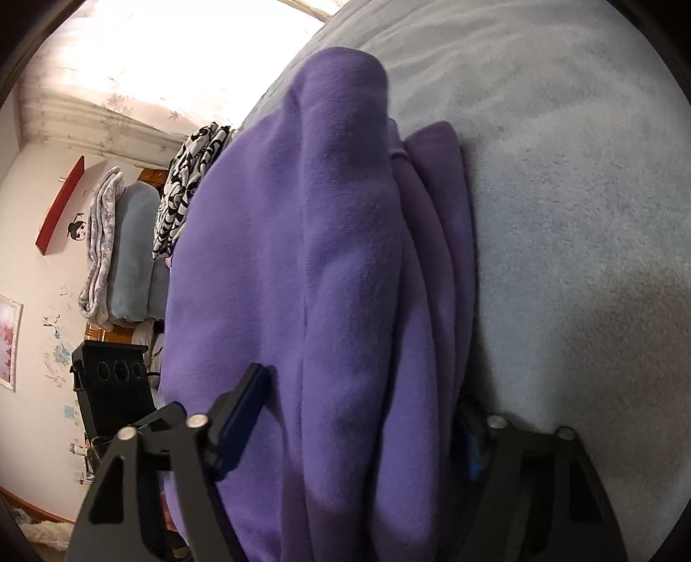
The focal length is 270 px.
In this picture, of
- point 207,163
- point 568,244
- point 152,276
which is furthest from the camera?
point 152,276

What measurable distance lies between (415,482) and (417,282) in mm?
58

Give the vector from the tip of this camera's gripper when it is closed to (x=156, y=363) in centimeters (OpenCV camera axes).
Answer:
(-84.5, 25.4, 79.7)

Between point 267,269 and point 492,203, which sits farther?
point 267,269

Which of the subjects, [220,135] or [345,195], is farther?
[220,135]

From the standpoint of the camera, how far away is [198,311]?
129 millimetres

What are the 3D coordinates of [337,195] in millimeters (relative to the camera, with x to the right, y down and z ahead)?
(-3, -29, 71)

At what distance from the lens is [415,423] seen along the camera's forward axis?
0.063m

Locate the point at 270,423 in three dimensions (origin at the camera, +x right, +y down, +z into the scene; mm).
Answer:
(-30, 50, 94)

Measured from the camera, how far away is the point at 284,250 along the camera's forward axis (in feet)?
0.344

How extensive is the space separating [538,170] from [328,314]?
98 millimetres

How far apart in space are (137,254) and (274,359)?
1108 millimetres

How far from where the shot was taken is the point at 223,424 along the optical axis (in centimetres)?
6.7

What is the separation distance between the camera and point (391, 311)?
0.072m

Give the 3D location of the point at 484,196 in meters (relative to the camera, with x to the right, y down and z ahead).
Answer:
(0.057, -0.042, 0.094)

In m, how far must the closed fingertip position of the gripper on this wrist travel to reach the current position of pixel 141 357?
0.221

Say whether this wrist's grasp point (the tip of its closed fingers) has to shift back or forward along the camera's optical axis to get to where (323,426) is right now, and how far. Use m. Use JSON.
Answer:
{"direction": "back", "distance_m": 0.062}

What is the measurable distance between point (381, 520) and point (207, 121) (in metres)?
1.689

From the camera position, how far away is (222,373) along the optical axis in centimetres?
11.1

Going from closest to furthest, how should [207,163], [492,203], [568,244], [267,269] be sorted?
[568,244], [492,203], [267,269], [207,163]

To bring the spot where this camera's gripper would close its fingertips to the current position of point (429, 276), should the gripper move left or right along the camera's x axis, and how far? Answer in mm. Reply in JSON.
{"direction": "right", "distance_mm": 26}

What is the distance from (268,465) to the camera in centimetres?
8.9

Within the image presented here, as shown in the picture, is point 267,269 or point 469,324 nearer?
point 469,324

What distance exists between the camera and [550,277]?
0.067 metres

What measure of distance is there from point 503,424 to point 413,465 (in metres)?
0.030

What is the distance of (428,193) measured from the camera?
101mm

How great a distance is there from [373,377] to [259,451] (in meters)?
0.065
